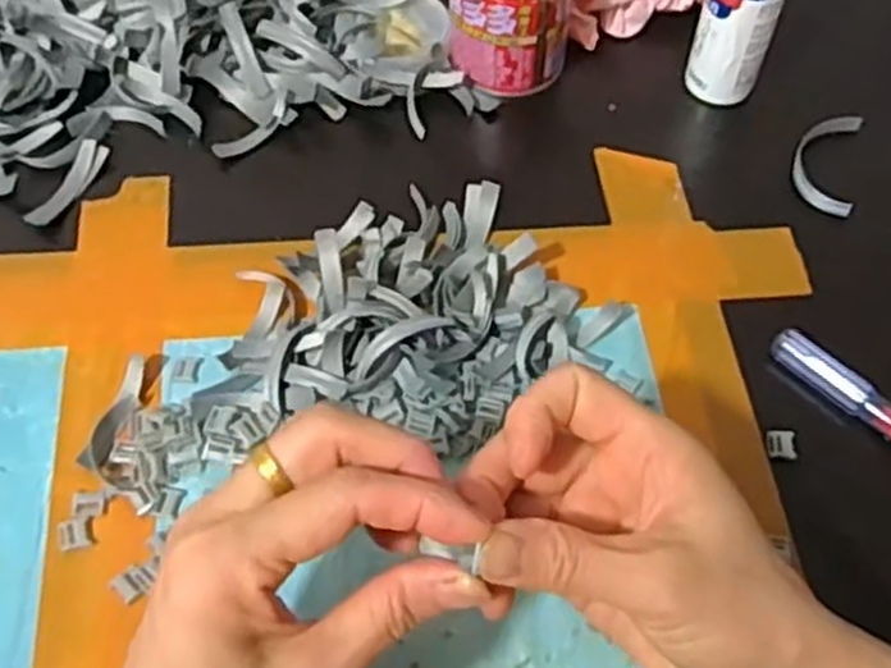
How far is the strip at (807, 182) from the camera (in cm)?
52.0
